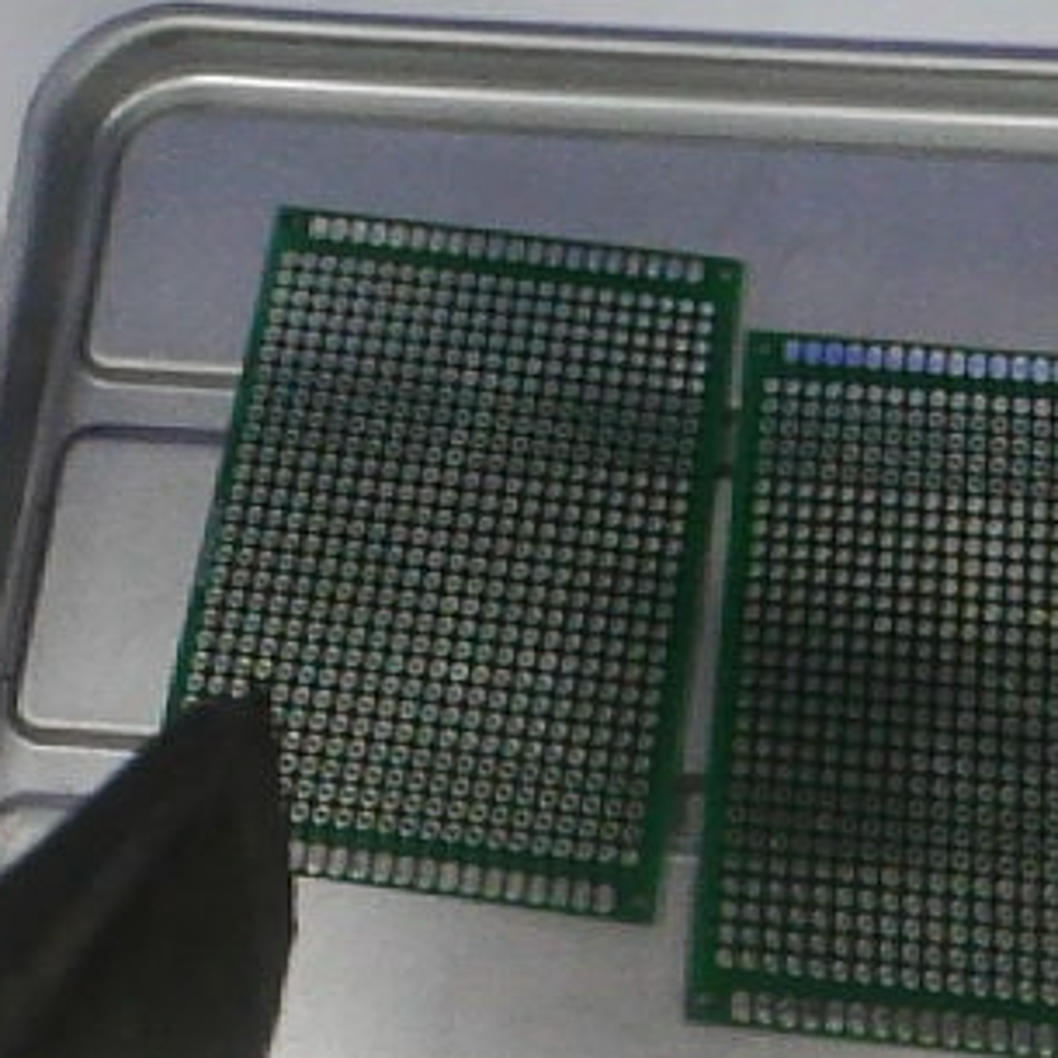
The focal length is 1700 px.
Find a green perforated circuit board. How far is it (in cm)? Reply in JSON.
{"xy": [973, 525], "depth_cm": 20.7}
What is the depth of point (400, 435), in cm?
21.2
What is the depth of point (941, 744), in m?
0.199
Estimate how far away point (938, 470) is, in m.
0.209
